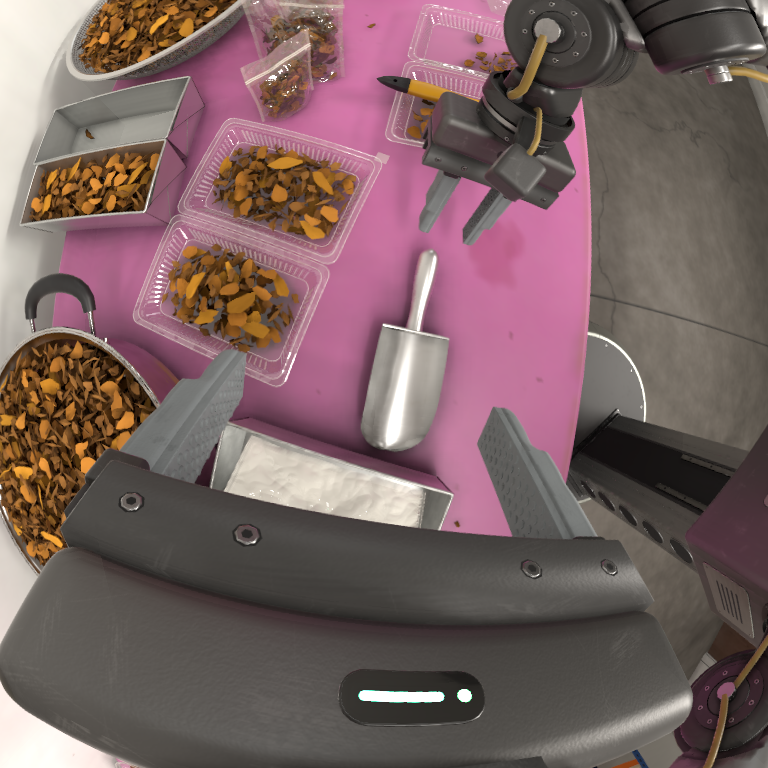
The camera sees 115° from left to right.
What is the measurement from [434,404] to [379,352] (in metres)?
0.079

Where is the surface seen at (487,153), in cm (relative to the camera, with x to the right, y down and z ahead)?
(7.3, -16.3, 23.0)

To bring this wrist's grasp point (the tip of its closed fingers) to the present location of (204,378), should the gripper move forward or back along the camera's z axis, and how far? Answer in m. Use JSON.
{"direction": "back", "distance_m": 0.037}

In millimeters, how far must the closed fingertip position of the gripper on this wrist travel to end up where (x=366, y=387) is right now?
266

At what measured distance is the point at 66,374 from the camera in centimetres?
30.7

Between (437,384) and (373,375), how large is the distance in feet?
0.223

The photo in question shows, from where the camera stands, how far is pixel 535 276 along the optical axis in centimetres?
41.1

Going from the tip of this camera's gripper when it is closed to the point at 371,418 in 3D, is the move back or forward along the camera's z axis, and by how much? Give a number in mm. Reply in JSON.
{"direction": "forward", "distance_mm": 254}

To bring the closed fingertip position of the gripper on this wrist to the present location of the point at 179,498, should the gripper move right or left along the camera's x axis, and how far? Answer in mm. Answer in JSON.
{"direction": "left", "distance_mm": 28}

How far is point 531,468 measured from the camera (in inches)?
4.65

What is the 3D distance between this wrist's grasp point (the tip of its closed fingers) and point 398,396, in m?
0.265

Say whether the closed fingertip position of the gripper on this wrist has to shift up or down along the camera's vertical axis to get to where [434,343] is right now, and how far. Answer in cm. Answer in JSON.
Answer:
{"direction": "up", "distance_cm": 5.0}

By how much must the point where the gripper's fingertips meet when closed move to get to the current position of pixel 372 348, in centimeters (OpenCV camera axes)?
(-0.6, -4.6, 26.2)

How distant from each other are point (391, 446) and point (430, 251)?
0.213 meters

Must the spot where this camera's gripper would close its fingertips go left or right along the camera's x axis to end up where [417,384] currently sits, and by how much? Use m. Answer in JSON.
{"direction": "right", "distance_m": 0.042}

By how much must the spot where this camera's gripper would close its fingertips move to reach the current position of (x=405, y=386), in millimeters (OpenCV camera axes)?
(29, -4, 262)

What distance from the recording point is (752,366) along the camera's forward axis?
3.871ft

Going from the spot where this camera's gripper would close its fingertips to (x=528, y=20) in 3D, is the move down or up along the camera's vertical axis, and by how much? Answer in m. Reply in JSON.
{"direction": "up", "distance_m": 0.211}

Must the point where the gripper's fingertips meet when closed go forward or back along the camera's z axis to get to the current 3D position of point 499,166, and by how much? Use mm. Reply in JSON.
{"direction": "forward", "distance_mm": 21}

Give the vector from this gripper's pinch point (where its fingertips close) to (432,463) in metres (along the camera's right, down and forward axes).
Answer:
(0.061, 0.083, 0.273)
